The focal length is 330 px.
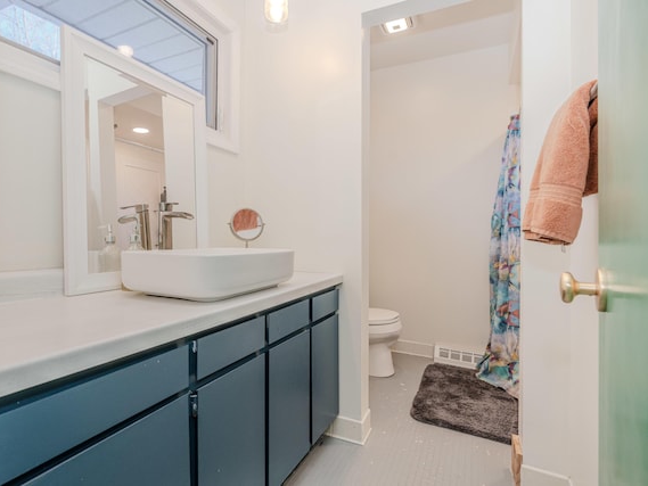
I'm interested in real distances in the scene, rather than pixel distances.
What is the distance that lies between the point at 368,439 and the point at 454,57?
2.81m

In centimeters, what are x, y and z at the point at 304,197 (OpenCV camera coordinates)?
(-11, -25, 180)

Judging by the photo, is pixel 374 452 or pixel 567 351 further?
pixel 374 452

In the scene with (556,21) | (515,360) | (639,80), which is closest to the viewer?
(639,80)

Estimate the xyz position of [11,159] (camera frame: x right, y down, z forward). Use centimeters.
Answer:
(-96, -26, 102)

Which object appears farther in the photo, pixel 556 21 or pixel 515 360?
pixel 515 360

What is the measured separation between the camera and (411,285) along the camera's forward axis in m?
2.89

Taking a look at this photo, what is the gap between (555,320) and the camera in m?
1.30

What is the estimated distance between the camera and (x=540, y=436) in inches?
52.1

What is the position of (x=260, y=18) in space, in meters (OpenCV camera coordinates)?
(-0.37, -1.30, 1.92)

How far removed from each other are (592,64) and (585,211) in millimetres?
478

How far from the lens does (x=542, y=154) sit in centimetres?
101

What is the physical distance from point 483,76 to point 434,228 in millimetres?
1228

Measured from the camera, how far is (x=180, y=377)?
32.4 inches

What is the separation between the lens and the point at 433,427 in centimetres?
180

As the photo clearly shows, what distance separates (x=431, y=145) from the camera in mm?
2779

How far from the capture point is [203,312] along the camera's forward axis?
88 cm

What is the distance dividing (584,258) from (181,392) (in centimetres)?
135

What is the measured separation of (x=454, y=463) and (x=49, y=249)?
6.10 feet

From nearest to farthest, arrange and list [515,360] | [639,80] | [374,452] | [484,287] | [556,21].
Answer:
[639,80] → [556,21] → [374,452] → [515,360] → [484,287]

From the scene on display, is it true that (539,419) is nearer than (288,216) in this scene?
Yes

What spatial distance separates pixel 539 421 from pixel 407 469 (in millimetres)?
594

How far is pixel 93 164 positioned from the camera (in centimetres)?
118
